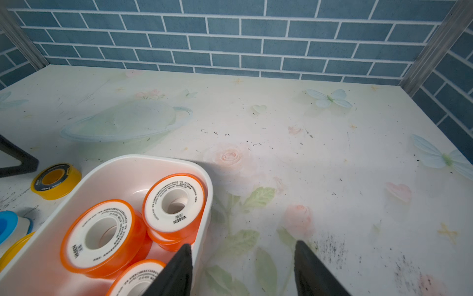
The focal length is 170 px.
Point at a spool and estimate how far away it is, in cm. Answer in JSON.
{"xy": [94, 252], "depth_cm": 16.7}
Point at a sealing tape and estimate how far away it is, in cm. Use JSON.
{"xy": [175, 199], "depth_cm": 21.8}
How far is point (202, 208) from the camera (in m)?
0.197
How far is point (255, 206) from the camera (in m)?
0.254
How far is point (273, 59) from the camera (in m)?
0.501
